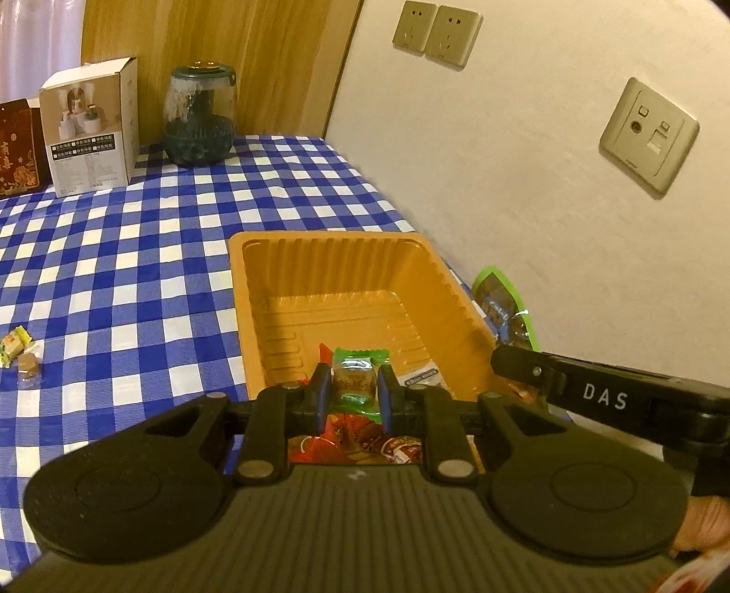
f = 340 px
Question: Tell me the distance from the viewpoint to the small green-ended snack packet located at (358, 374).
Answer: 14.4 centimetres.

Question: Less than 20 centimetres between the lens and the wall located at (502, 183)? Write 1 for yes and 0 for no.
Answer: 0

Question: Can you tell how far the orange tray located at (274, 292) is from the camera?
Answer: 34.1 centimetres.

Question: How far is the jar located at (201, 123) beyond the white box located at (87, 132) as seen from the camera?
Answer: 11.0 centimetres.

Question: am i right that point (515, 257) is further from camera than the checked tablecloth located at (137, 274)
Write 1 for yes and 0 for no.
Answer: 1

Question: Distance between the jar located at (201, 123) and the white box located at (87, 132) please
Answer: 18.1 centimetres.

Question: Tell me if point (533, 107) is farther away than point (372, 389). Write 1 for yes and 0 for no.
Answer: 1

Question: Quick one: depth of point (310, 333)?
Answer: 32.5 centimetres.

